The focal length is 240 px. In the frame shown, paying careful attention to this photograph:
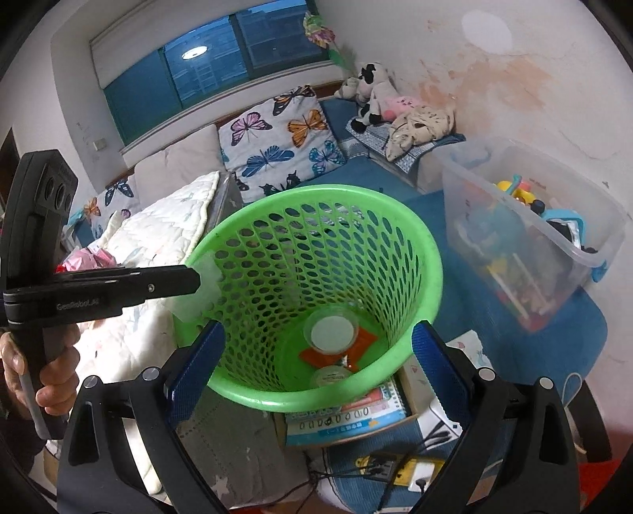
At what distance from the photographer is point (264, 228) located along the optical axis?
0.330 meters

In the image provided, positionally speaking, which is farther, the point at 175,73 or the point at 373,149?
the point at 175,73

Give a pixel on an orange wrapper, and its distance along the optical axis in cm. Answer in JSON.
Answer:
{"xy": [363, 343], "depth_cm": 38.7}

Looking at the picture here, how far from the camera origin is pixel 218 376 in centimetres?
15.5

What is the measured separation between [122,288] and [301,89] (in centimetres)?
127.7

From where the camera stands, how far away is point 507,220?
33.1cm

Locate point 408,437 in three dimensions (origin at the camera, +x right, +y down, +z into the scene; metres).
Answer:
(0.149, 0.303, 0.300)

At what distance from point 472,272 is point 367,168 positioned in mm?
779

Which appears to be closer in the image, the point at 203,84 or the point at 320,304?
the point at 320,304

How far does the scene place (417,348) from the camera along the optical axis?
0.105 meters

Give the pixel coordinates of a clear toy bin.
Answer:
(534, 237)

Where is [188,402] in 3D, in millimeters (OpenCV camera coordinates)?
(-47, 53, 67)

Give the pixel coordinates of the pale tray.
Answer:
(202, 288)

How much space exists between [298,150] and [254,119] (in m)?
0.281

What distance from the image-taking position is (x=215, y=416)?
7.06 inches

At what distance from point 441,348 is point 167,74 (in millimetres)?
2488

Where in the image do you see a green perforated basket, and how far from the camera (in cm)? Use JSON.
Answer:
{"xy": [316, 198], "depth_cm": 31.8}

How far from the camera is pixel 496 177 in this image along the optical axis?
1.731ft

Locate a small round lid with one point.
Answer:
(330,375)

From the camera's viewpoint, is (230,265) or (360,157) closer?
(230,265)

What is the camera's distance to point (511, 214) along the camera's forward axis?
1.026 feet

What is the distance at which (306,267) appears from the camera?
390 mm
